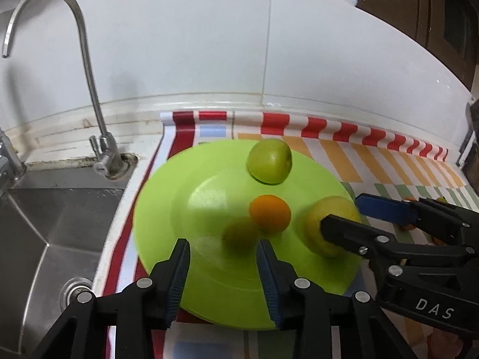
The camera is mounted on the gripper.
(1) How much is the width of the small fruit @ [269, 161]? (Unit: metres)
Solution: 0.05
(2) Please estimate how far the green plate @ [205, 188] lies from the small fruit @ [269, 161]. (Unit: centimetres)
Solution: 7
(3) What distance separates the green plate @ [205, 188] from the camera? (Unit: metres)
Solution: 0.22
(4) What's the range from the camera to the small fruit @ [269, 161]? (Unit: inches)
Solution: 8
